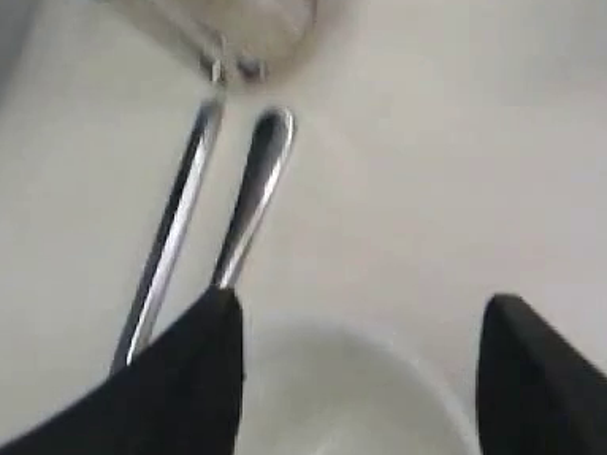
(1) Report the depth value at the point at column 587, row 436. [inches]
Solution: Somewhere near 3.1 inches.
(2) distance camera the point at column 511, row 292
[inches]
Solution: Roughly 9.6 inches from the viewpoint.
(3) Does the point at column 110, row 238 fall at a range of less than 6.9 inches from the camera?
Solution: nope
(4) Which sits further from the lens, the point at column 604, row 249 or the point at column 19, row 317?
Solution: The farther one is the point at column 19, row 317.
